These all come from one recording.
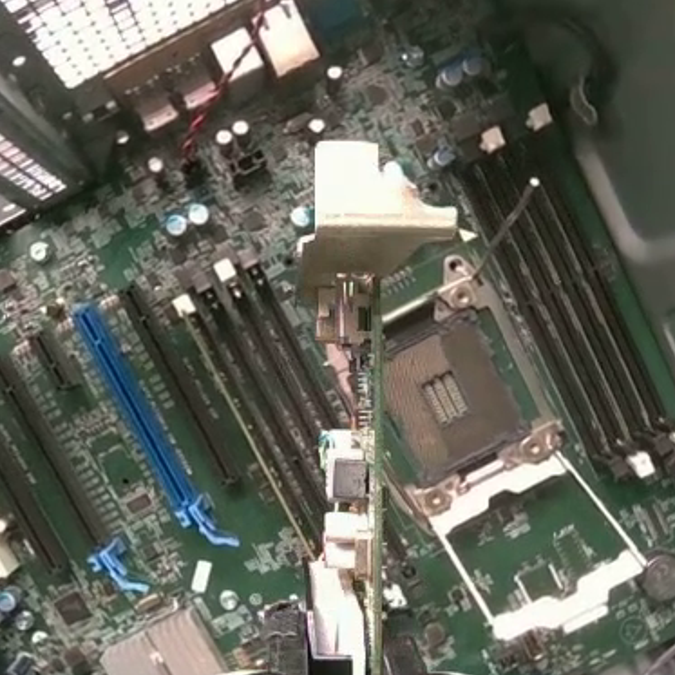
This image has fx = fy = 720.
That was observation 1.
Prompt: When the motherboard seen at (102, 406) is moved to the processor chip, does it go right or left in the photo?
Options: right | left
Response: right

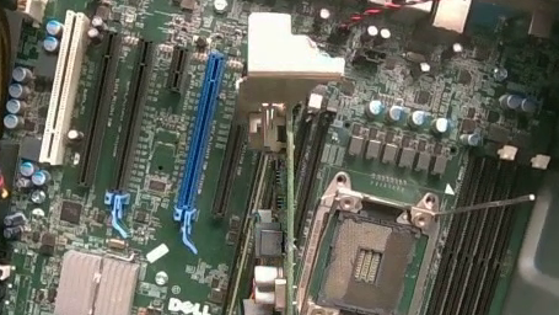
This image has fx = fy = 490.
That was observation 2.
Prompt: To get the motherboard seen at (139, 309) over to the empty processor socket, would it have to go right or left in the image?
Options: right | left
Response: right

